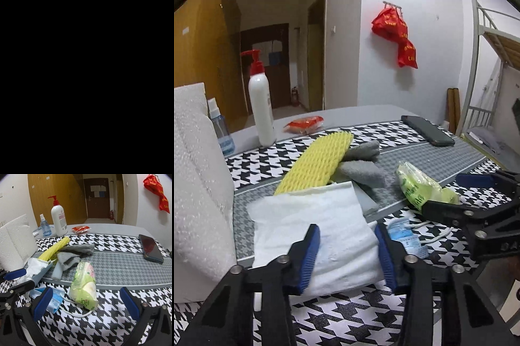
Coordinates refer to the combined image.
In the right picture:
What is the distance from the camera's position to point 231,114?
5.517 feet

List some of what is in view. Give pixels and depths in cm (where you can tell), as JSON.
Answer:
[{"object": "white tissue", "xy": [336, 235], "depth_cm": 11.2}, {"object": "yellow foam net", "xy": [316, 159]}]

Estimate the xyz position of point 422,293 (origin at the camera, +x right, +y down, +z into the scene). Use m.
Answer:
(0.031, 0.047, 0.047)

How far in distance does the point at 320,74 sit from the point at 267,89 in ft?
8.302

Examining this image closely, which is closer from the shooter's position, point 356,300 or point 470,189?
point 356,300

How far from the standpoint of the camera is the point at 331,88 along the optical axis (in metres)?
1.695

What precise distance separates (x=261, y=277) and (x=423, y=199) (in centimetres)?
16.4

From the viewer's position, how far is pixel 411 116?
429mm

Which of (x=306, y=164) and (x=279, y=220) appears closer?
(x=279, y=220)

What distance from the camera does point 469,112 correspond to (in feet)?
4.950

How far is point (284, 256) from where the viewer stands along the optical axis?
74 mm

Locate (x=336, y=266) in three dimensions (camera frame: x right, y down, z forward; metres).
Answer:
(-0.007, 0.061, 0.095)

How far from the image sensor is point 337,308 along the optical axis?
0.097 metres

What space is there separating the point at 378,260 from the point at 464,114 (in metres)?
1.423

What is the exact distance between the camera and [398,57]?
116.3 cm

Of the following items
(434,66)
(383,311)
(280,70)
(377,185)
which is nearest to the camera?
(383,311)

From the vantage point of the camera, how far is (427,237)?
15.1 cm

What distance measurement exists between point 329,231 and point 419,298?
0.083 metres
